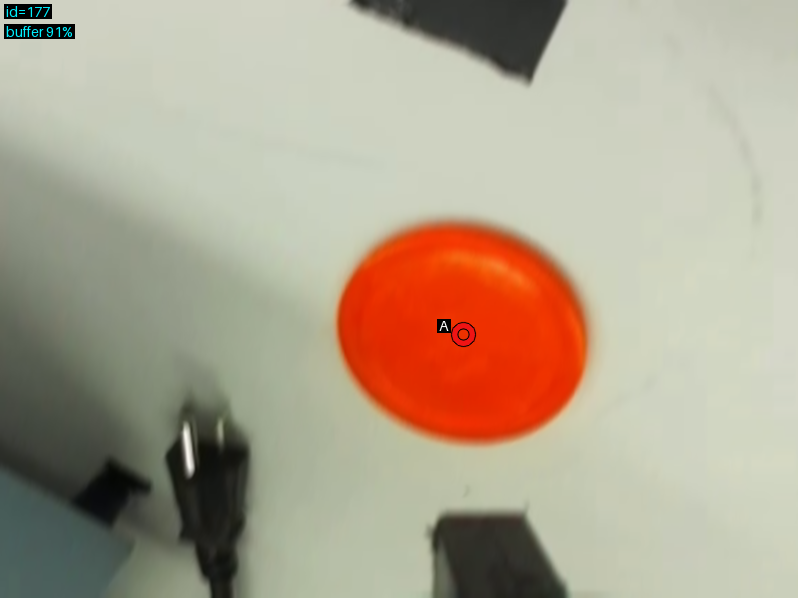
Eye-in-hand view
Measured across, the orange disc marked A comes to 2.6 inches.
